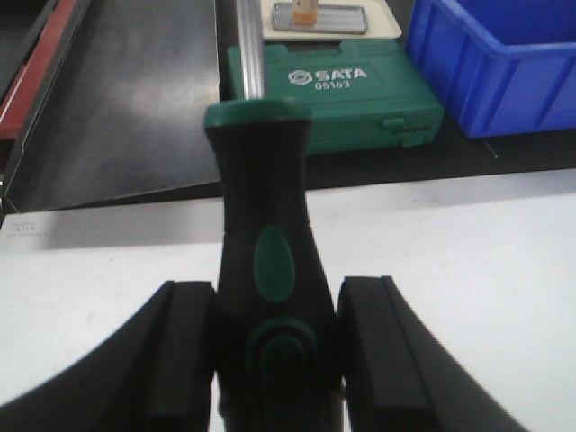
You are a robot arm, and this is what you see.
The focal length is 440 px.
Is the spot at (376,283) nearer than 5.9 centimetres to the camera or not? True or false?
false
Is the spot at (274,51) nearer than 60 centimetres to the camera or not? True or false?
false
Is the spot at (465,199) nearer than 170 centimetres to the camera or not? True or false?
true
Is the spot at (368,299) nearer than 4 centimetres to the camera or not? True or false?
false
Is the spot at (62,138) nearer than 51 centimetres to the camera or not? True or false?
false
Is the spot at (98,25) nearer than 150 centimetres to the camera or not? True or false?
true
